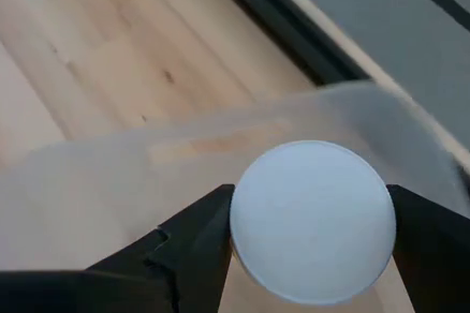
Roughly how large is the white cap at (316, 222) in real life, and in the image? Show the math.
Real size ≈ 4.4 cm
Endpoints: (231, 222), (395, 222)
Size in the image = 395 - 231 = 164 px
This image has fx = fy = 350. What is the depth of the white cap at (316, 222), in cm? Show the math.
Distance = focal length · real size / size in the image = 350 · 4.4 / 164 = 9.4 cm
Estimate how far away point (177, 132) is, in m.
0.195
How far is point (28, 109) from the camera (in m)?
0.195
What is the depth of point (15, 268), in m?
0.165
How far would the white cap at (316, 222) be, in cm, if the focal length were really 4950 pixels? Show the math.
Distance = focal length · real size / size in the image = 4950 · 4.4 / 164 = 132.8 cm
